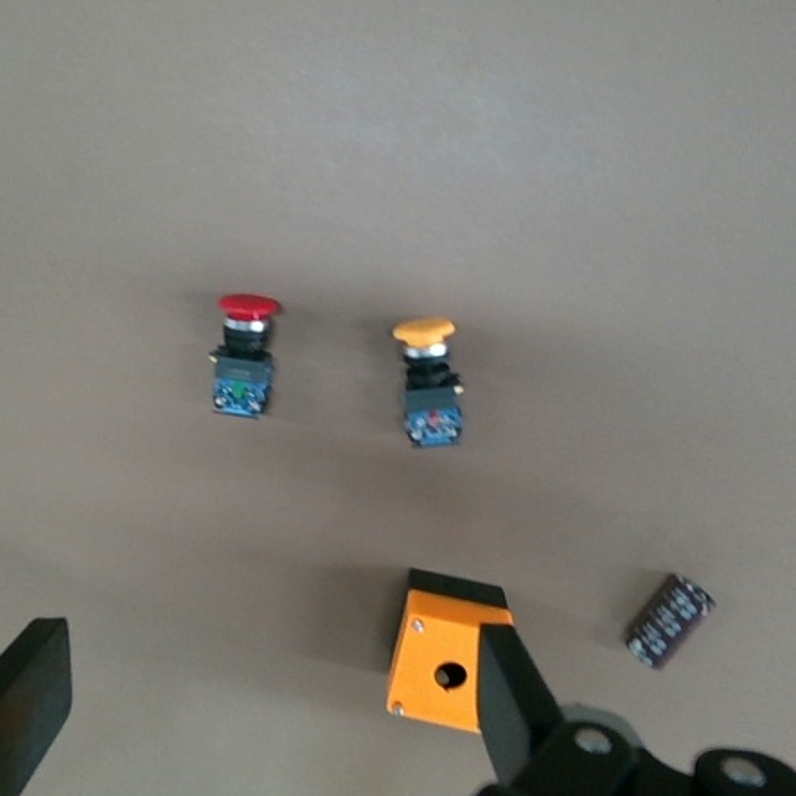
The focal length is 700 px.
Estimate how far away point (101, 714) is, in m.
0.573
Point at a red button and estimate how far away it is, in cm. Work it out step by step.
Pixel: (247, 308)
Edges: (220, 308), (279, 308)
Span in the image = 279 - 220 = 59 px
True span ≈ 3.8 cm
Depth = focal length · true span / span in the image = 700 · 3.8 / 59 = 45.1 cm
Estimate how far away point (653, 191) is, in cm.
42.9
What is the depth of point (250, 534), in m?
0.517
